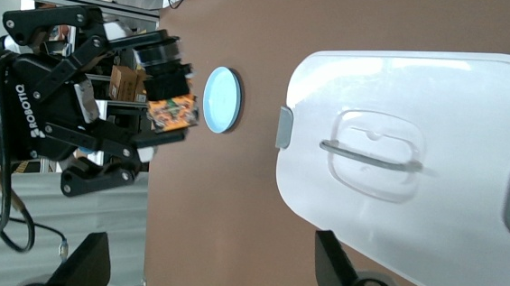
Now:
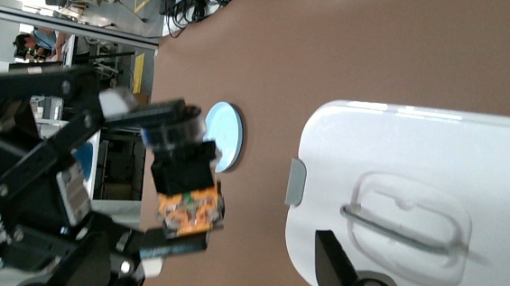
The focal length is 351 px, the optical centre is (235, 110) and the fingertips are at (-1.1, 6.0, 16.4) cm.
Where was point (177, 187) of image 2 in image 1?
[163, 94]
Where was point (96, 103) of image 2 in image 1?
[102, 30]
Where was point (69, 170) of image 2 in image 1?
[82, 83]
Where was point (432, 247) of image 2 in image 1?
[393, 165]
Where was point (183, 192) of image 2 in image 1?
[167, 98]
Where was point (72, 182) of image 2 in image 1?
[85, 92]
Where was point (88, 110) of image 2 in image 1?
[96, 35]
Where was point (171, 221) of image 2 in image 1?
[159, 120]
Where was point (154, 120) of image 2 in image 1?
[144, 41]
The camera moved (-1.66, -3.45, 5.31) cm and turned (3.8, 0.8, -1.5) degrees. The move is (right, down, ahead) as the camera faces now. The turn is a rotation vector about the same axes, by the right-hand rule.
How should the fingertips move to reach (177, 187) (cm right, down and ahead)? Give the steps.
Same point in image 1: (163, 94)
Lens distortion: small
Corrected for the turn = (163, 94) rotated by (-3.8, -0.8, 1.5) degrees = (158, 115)
Shift in y = 115 - 187 = -72 px
Pixels from centre = 115 - 110 = 5 px
Depth = (focal length · move down - pixels from centre · move ahead) / shift = (351 · (-3.45) - 5 · 5.31) / (-72) = (-1210.95 - 26.55) / (-72) = -1237.5 / (-72) = 17.2 cm
Right of the camera = (x - centre x) · depth / focal length = (177 - 235) · 17.2 / 351 = -2.8 cm
Down from the camera = (y - centre y) · depth / focal length = (187 - 110) · 17.2 / 351 = 3.8 cm
From the fingertips = (right, down, depth) - fingertips = (-2.8, 3.8, 17.2) - (-1.1, 6.0, 16.4) = (-1.7, -2.2, 0.8) cm
Between the fingers? no
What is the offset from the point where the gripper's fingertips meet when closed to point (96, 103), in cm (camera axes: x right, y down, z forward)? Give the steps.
Same point in image 1: (102, 30)
Lens distortion: small
Corrected for the turn = (102, 30) rotated by (-3.8, -0.8, 1.5) degrees = (100, 50)
Shift in y = 50 - 103 = -53 px
Pixels from centre = 50 - 110 = -60 px
Depth = (focal length · move down - pixels from centre · move ahead) / shift = (351 · (-3.45) - (-60) · 5.31) / (-53) = (-1210.95 - (-318.6)) / (-53) = -892.35 / (-53) = 16.8 cm
Right of the camera = (x - centre x) · depth / focal length = (96 - 235) · 16.8 / 351 = -6.7 cm
Down from the camera = (y - centre y) · depth / focal length = (103 - 110) · 16.8 / 351 = -0.3 cm
From the fingertips = (right, down, depth) - fingertips = (-6.7, -0.3, 16.8) - (-1.1, 6.0, 16.4) = (-5.6, -6.3, 0.4) cm
Between the fingers? no
